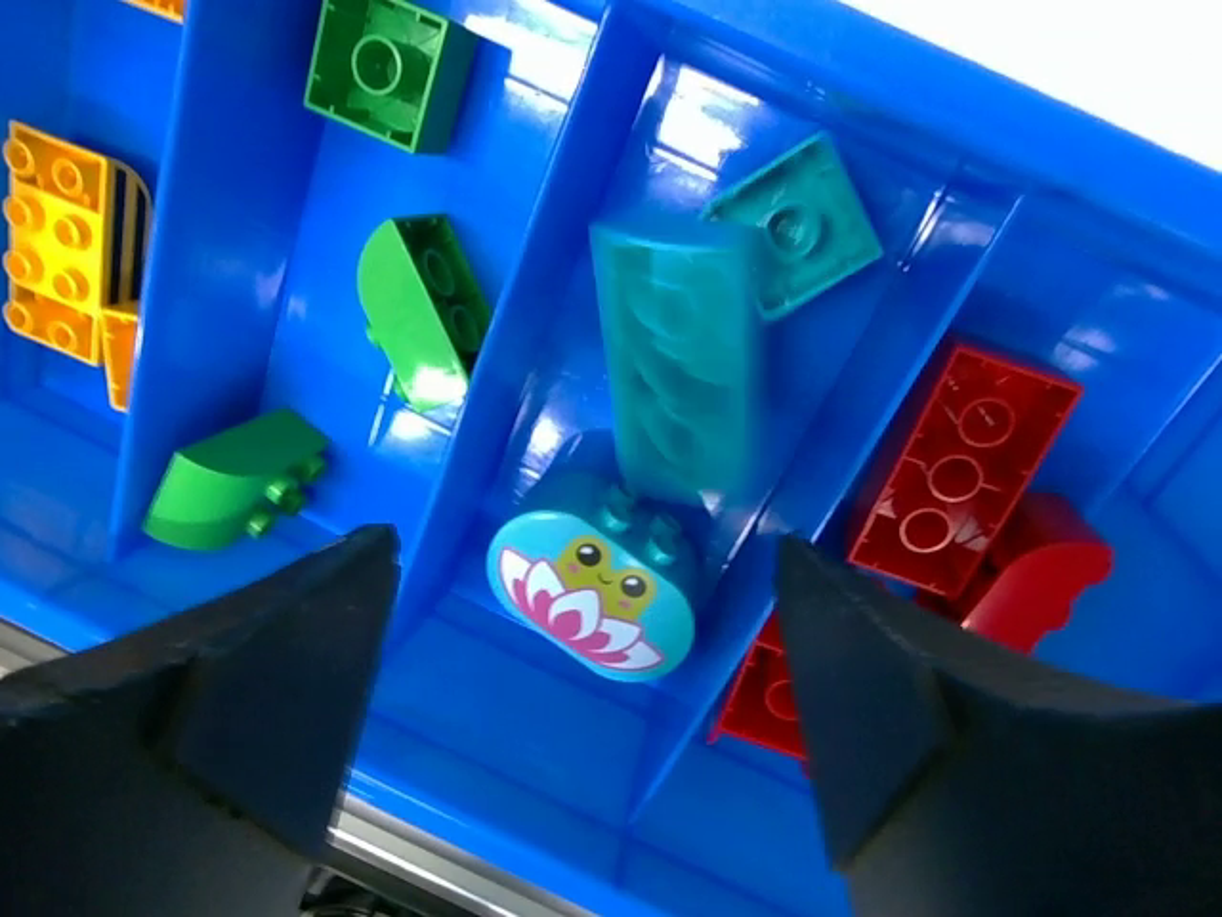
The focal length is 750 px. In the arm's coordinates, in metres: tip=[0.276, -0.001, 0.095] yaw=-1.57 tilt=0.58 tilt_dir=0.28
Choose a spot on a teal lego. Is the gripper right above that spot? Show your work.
Teal lego: pixel (799, 199)
Spot straight below the gripper: (626, 460)
Offset right in the image ≈ 0.040 m
Offset up in the image ≈ 0.067 m
Image right, in the arm's axes = (cos(yaw), sin(yaw)) = (cos(-1.57), sin(-1.57)) = (0.001, -1.000)
Image up, in the arm's axes = (-sin(yaw), cos(yaw)) = (1.000, 0.001)
Move = offset right × image right + offset up × image up = 0.040 × (0.001, -1.000) + 0.067 × (1.000, 0.001) = (0.067, -0.040) m
New position = tip + move = (0.276, -0.001) + (0.067, -0.040) = (0.343, -0.041) m
Length of the move = √(0.067² + (-0.040)²) = 0.078 m
Lined up (within 0.02 m)? 0.078 ≥ 0.02, so no
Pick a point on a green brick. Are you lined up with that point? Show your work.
Green brick: pixel (422, 300)
Spot straight below the gripper: (626, 460)
Offset right in the image ≈ -0.052 m
Offset up in the image ≈ 0.042 m
Image right, in the arm's axes = (cos(yaw), sin(yaw)) = (cos(-1.57), sin(-1.57)) = (0.001, -1.000)
Image up, in the arm's axes = (-sin(yaw), cos(yaw)) = (1.000, 0.001)
Move = offset right × image right + offset up × image up = -0.052 × (0.001, -1.000) + 0.042 × (1.000, 0.001) = (0.042, 0.052) m
New position = tip + move = (0.276, -0.001) + (0.042, 0.052) = (0.318, 0.051) m
Length of the move = √(0.042² + 0.052²) = 0.067 m
Lined up (within 0.02 m)? 0.067 ≥ 0.02, so no
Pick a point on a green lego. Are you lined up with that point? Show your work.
Green lego: pixel (392, 62)
Spot straight below the gripper: (626, 460)
Offset right in the image ≈ -0.063 m
Offset up in the image ≈ 0.100 m
Image right, in the arm's axes = (cos(yaw), sin(yaw)) = (cos(-1.57), sin(-1.57)) = (0.001, -1.000)
Image up, in the arm's axes = (-sin(yaw), cos(yaw)) = (1.000, 0.001)
Move = offset right × image right + offset up × image up = -0.063 × (0.001, -1.000) + 0.100 × (1.000, 0.001) = (0.100, 0.063) m
New position = tip + move = (0.276, -0.001) + (0.100, 0.063) = (0.376, 0.062) m
Length of the move = √(0.100² + 0.063²) = 0.118 m
Lined up (within 0.02 m)? 0.118 ≥ 0.02, so no
